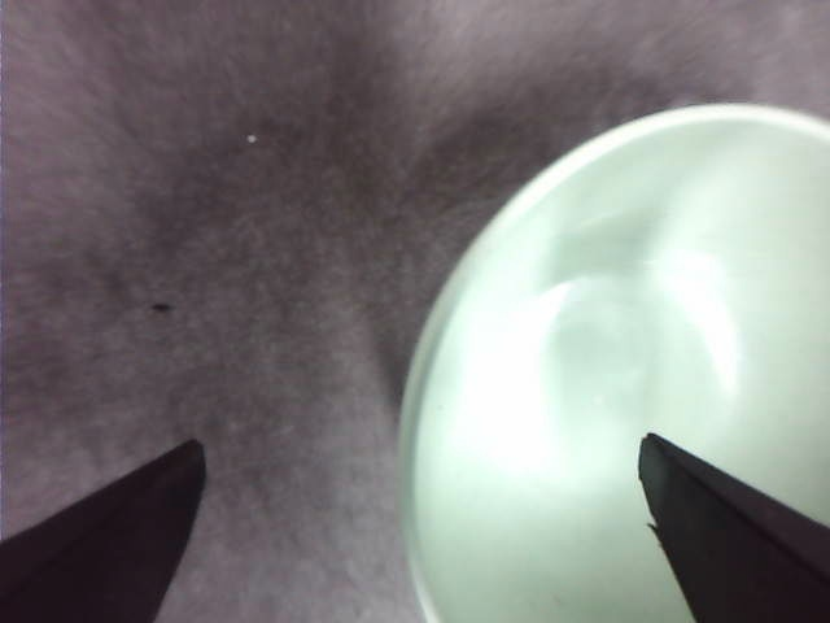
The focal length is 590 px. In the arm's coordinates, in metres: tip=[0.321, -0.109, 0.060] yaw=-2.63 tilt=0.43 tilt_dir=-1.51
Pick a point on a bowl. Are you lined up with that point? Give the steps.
Bowl: at (624, 364)
Going straight down, the gripper lands at: (428, 452)
Offset right in the picture ≈ 0.065 m
Offset up in the picture ≈ 0.015 m
Picture right, in the arm's axes = (cos(yaw), sin(yaw)) = (cos(-2.63), sin(-2.63)) = (-0.872, -0.490)
Picture up, in the arm's axes = (-sin(yaw), cos(yaw)) = (0.490, -0.872)
Move = offset right · picture right + offset up · picture up = 0.065 · (-0.872, -0.490) + 0.015 · (0.490, -0.872) = (-0.049, -0.045) m
Goal = tip + move = (0.321, -0.109) + (-0.049, -0.045) = (0.272, -0.154) m
Length of the move = √((-0.049)² + (-0.045)²) = 0.067 m
Lined up (within 0.02 m)? 0.067 ≥ 0.02, so no
